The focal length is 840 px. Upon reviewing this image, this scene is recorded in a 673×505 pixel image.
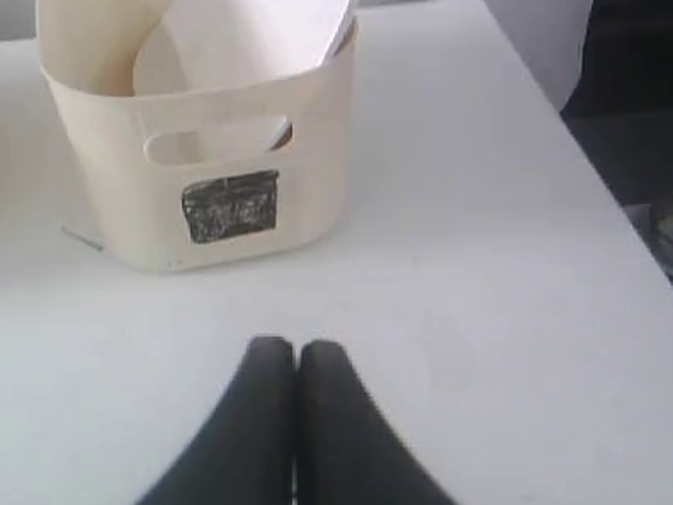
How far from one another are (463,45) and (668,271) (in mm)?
821

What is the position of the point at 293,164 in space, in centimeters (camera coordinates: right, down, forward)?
(-2.4, -4.9, 45.9)

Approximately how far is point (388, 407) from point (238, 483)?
1.190 ft

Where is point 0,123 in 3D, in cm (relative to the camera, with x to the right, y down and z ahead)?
(-26.0, -10.0, 63.4)

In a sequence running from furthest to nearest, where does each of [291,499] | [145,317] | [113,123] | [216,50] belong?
[216,50] → [145,317] → [113,123] → [291,499]

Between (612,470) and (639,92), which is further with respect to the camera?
(639,92)

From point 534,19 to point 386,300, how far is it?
49.2 cm

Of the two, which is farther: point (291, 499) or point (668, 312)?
point (668, 312)

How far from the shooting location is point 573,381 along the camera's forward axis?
44.6cm

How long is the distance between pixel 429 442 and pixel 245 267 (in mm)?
157

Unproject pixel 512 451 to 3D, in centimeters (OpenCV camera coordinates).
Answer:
(8.4, 9.4, 41.9)

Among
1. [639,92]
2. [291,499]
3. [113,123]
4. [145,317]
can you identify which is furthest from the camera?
[639,92]

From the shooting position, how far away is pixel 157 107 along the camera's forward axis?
1.324 feet

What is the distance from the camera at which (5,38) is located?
778 mm

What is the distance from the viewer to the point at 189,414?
0.441m

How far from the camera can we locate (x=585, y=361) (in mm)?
454

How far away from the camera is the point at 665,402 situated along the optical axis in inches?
17.17

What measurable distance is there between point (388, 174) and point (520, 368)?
174mm

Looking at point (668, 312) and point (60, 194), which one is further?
point (60, 194)

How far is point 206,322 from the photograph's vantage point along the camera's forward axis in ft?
1.586

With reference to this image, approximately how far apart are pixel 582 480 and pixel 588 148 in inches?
51.70

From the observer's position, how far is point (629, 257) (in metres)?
0.506

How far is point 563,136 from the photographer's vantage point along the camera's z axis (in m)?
0.591
